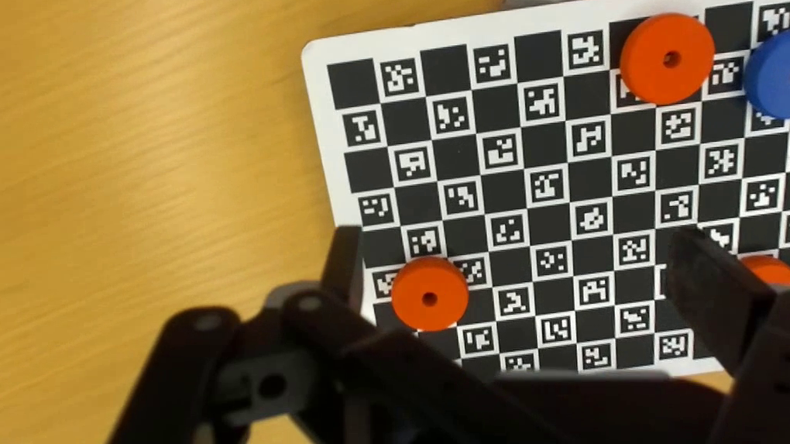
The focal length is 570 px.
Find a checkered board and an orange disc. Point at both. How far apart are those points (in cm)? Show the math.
Checkered board: pixel (505, 166), depth ≈ 25.9 cm
Orange disc: pixel (667, 53), depth ≈ 23.9 cm
Difference in the image plane ≈ 8.0 cm
Depth difference = 25.9 - 23.9 = 2.0 cm
Straight-line distance = √(difference in the image plane² + depth difference²) = √(8.0² + 2.0²) = 8.2 cm
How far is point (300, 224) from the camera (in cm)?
28.4
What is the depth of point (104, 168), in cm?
27.6
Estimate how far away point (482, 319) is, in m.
0.29
